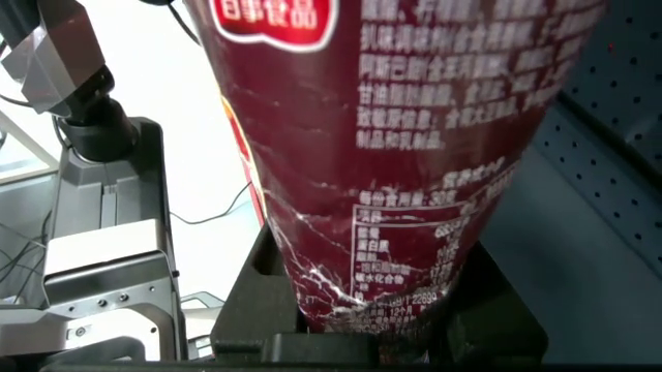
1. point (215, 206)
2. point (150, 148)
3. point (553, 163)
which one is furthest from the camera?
point (215, 206)

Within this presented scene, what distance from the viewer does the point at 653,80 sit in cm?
28.5

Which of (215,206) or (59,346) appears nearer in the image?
(59,346)

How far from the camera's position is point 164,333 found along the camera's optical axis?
404 millimetres

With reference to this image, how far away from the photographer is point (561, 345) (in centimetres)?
27.7

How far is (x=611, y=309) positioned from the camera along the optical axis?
29.2cm

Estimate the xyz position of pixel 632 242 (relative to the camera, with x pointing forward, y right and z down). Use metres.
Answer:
(0.313, 0.284, 0.053)

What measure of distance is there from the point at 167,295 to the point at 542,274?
437 millimetres

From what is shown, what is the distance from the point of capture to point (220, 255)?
126.2 centimetres

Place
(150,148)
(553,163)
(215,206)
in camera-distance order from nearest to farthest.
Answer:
1. (553,163)
2. (150,148)
3. (215,206)

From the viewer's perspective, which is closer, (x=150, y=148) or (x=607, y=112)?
(x=607, y=112)

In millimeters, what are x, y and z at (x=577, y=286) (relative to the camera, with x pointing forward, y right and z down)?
(303, 225, 91)

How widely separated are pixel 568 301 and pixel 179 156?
1539mm

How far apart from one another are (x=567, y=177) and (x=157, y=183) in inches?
21.21

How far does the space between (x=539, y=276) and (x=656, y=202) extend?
0.12 m

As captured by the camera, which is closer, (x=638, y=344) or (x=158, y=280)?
(x=638, y=344)

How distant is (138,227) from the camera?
0.47m

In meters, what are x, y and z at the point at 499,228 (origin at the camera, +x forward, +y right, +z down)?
(0.336, 0.170, 0.043)

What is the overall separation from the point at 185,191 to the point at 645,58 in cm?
147.2

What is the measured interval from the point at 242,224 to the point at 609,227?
1189 millimetres

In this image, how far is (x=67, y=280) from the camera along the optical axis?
0.43 m

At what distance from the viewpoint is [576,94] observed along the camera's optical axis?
0.35m

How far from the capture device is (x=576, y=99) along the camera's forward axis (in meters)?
0.35
